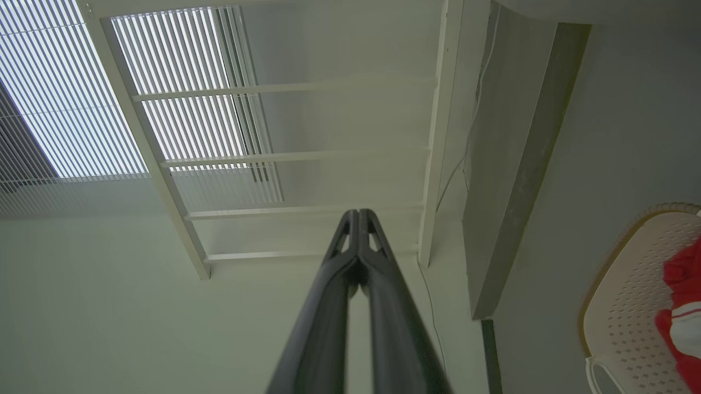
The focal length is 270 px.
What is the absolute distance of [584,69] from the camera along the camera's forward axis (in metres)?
0.523

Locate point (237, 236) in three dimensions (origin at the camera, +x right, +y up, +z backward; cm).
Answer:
(-45.0, -15.9, -105.9)

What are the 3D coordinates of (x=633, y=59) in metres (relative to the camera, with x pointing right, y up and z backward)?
(0.476, 0.232, -0.422)

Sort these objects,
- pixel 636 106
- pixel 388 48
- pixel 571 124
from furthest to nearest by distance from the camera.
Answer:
pixel 388 48 → pixel 571 124 → pixel 636 106

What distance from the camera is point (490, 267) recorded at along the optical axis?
836 millimetres

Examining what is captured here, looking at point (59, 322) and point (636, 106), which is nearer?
point (636, 106)

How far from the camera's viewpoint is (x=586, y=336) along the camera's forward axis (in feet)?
1.292

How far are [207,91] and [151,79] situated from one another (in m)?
0.249

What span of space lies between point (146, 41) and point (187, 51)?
0.112 m

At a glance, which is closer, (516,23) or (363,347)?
(516,23)

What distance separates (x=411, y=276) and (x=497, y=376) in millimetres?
453

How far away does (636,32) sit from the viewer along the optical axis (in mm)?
408

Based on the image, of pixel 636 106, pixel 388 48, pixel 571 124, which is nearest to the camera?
pixel 636 106

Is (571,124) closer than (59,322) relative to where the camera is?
Yes

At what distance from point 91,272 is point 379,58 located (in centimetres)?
141.0

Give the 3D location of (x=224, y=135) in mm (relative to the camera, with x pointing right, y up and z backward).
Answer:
(-417, 200, -875)

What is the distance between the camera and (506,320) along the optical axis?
2.894 feet

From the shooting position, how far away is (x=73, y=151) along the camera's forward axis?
3.454 feet

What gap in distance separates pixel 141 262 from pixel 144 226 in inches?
5.98

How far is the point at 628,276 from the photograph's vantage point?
0.360m

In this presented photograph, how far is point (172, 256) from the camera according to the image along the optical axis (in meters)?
1.064

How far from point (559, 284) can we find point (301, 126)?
90.8 cm

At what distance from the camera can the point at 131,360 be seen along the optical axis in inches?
37.27
